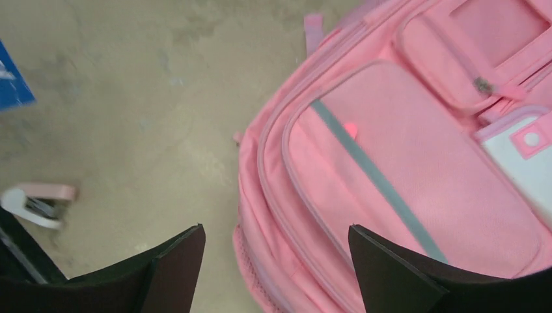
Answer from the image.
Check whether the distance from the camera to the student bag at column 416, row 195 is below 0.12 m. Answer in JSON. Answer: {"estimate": false}
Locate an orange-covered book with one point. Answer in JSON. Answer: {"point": null}
